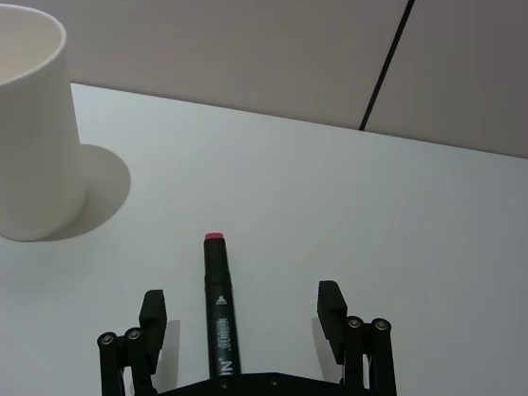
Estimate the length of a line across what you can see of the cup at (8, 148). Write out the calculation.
Real size ≈ 13.7 cm
Endpoints: (8, 5), (8, 237)
Size in pixels = 237 - 5 = 232 px
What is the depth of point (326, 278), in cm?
23.6
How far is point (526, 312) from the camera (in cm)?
22.9
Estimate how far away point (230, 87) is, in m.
0.34
